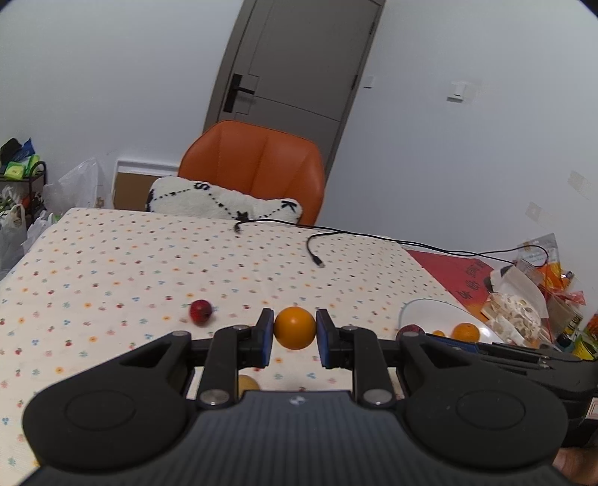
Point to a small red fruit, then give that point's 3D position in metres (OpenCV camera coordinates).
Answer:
[202, 312], at (-0.092, 0.061, 0.254)

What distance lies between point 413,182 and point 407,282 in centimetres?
88.2

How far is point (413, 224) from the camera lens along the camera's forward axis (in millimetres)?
1200

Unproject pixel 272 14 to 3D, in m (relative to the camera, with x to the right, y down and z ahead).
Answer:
(-0.146, -1.377, 1.188)

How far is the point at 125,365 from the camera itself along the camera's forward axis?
0.070 metres

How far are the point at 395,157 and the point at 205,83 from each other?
1130 mm

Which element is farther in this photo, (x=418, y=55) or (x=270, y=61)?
(x=270, y=61)

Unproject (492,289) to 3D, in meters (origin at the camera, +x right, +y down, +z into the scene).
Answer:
(0.521, 0.106, 0.605)

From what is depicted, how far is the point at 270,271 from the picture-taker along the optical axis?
0.390m

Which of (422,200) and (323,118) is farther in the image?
(323,118)

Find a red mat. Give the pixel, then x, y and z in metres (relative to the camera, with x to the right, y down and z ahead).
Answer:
[449, 269], at (0.389, 0.050, 0.637)

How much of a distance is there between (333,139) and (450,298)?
1.534 m

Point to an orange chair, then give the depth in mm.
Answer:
[258, 164], 904 mm

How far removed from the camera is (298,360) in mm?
258

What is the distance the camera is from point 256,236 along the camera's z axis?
0.479m

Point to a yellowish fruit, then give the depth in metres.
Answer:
(247, 383), 0.196 metres

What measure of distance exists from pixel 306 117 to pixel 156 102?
36.40 inches

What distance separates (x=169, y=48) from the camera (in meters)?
1.117

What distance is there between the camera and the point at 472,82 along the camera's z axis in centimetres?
85.8

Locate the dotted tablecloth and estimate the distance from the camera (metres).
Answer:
[150,262], 0.321 metres

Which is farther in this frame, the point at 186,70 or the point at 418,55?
the point at 186,70

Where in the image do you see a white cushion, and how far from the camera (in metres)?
(224, 202), 0.798 metres

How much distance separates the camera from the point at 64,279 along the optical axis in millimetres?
231
